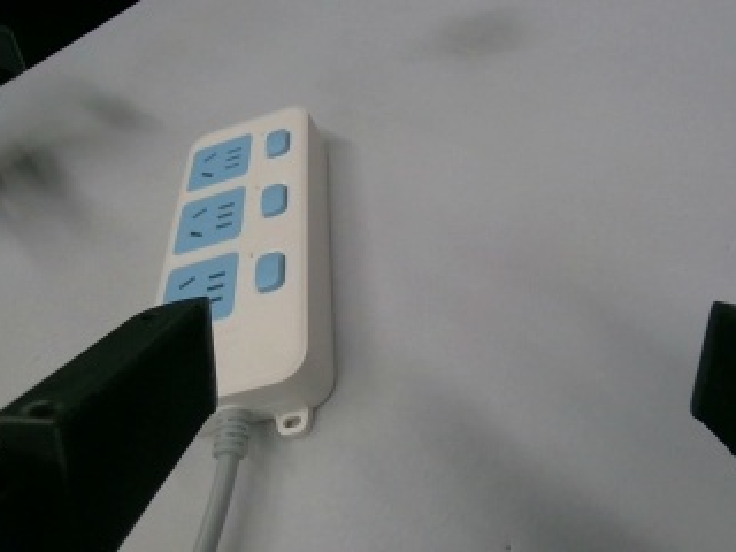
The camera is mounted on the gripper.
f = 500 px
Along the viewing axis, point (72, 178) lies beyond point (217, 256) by 15.0cm.
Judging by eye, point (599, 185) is 21.4cm from the camera.
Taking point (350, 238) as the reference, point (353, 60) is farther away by 9.6cm.
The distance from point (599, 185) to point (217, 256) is 17.1cm.
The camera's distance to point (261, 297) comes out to 20.1cm.
